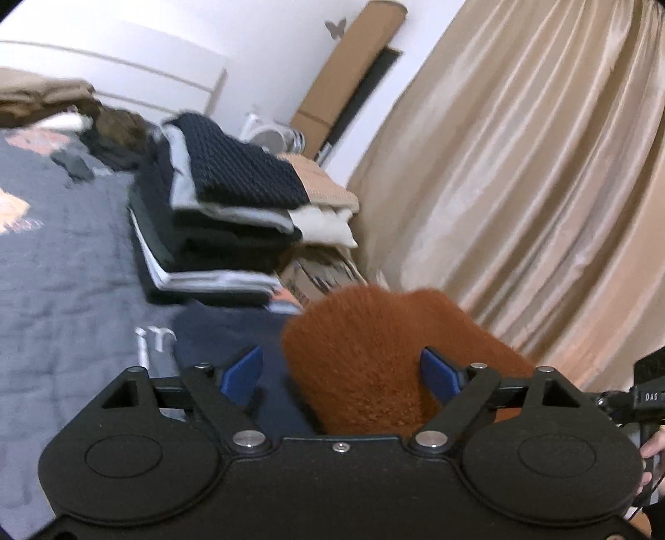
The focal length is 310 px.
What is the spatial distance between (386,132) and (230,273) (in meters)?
1.071

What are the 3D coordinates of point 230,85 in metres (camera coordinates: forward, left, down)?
(1.305, 0.568, -0.967)

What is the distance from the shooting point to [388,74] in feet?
4.370

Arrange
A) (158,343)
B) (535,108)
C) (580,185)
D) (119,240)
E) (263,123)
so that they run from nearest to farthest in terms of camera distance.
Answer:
(158,343) → (119,240) → (580,185) → (535,108) → (263,123)

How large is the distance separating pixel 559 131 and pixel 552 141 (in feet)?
0.163

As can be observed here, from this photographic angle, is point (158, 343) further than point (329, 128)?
No

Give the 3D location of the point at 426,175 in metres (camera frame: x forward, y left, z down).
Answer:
(1.124, -0.327, -0.383)

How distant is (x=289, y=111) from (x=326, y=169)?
0.480m

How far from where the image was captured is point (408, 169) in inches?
46.70

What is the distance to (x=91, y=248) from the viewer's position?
42.8 cm

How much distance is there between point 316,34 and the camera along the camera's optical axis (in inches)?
54.84

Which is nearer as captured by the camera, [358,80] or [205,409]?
[205,409]

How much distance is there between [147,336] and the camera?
1.195 ft

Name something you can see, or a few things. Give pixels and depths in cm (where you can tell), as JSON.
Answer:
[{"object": "grey quilted bedspread", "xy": [62, 266]}, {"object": "rust-brown fuzzy garment", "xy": [374, 357]}, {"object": "folded navy garment", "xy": [225, 332]}, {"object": "beige curtain", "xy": [520, 187], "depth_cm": 89.4}]

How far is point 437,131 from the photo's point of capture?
1103 millimetres

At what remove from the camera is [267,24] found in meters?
1.189

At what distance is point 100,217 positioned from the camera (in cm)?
51.1

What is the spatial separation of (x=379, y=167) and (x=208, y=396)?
4.401 ft
